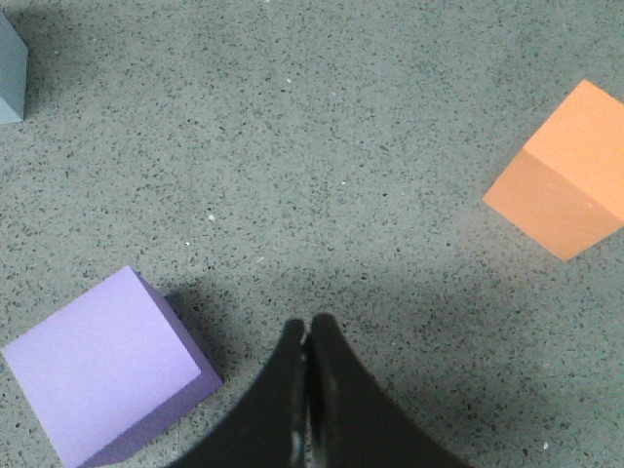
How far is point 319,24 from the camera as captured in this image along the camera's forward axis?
1.146 ft

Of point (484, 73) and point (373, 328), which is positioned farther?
point (484, 73)

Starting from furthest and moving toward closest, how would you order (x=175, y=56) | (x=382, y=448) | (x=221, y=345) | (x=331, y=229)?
1. (x=175, y=56)
2. (x=331, y=229)
3. (x=221, y=345)
4. (x=382, y=448)

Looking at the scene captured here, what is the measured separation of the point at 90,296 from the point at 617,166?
253mm

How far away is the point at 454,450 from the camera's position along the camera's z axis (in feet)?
0.806

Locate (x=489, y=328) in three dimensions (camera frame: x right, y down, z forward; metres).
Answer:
(0.101, 0.059, 0.269)

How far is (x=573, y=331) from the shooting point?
27.0 cm

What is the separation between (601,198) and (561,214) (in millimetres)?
28

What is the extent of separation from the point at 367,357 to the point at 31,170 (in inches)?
9.13

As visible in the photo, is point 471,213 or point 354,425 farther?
point 471,213

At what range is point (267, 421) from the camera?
0.074 m

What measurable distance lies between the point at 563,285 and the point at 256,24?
26.6cm

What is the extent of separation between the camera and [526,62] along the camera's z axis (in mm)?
341

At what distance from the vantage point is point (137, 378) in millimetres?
198

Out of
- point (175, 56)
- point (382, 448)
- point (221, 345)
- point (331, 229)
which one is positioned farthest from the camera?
point (175, 56)

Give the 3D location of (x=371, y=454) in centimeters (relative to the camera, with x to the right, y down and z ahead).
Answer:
(0.8, 3.0, 6.2)

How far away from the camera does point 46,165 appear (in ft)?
0.988

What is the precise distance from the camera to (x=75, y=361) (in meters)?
0.200

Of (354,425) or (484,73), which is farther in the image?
(484,73)

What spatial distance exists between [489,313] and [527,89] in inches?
6.37

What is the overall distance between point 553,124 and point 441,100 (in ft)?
0.304

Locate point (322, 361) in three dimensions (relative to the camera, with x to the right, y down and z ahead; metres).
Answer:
(0.003, 0.027, 0.092)

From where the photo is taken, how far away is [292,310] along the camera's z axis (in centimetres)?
27.1
